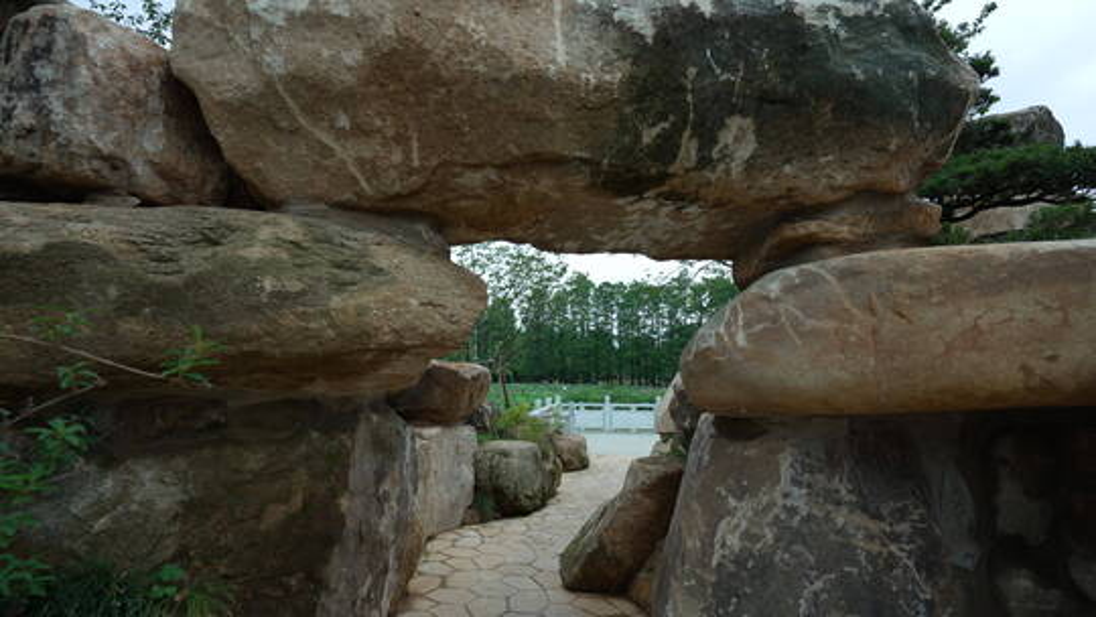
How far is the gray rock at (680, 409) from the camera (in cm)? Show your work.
Edges: (681, 379), (655, 432)
Real size ≈ 26.7 cm
Size in pixels = sqrt((681 - 655)^2 + (432 - 379)^2) = 59 px
Focal length ≈ 550 px
Distance = focal length * real size / size in pixels = 550 * 26.7 / 59 = 248.9 cm
